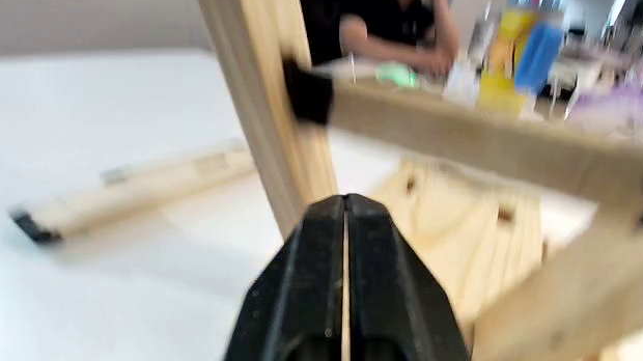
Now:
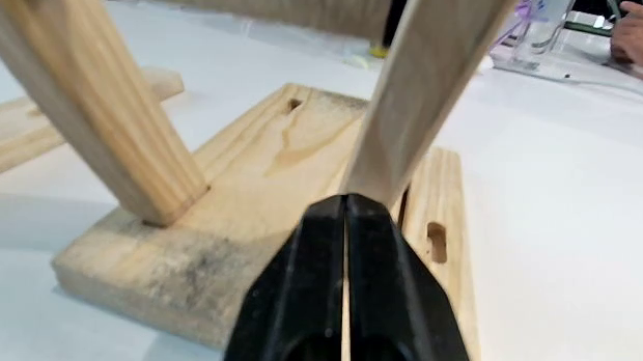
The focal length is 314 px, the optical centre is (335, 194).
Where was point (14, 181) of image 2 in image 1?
[174, 226]
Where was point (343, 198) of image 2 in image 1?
on the gripper
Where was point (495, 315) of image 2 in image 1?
out of view
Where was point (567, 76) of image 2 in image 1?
out of view
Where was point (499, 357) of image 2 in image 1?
out of view
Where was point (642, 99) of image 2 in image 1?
out of view
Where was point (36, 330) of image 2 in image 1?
out of view
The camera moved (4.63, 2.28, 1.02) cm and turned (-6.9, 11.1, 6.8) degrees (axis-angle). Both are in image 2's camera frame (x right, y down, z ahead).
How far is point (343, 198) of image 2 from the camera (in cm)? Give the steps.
In image 1: it moves with the camera, so can't triangulate
Estimated depth ≈ 9.4 cm
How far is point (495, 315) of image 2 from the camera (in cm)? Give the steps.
In image 1: out of view, so can't triangulate
Estimated depth ≈ 16.6 cm
